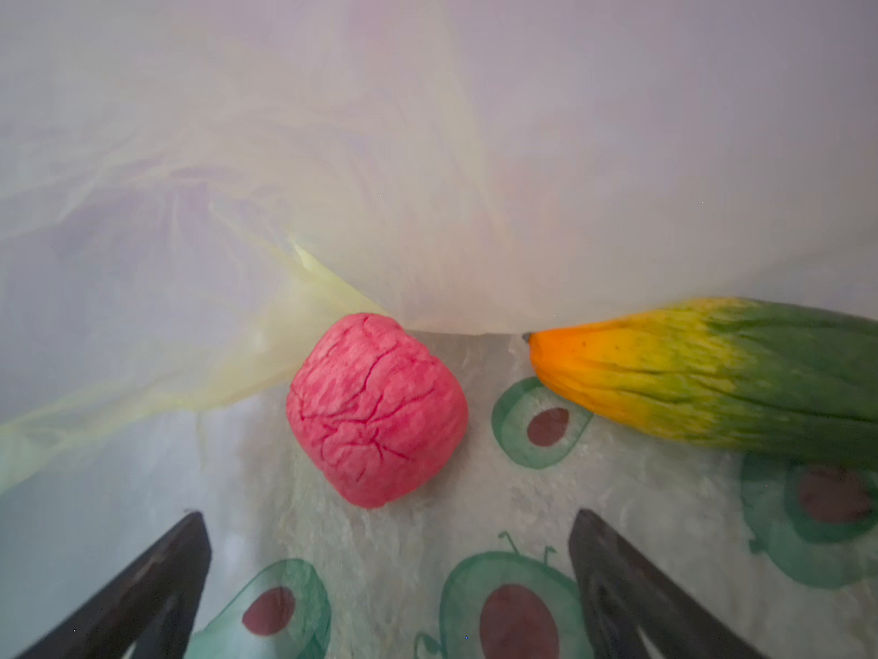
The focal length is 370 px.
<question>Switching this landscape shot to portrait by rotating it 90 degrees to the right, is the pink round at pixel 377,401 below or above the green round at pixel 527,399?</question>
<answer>above</answer>
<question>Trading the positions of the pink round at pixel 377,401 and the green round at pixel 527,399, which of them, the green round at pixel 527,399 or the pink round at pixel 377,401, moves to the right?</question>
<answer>the pink round</answer>
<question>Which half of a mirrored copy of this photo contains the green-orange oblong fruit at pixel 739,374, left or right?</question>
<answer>left</answer>
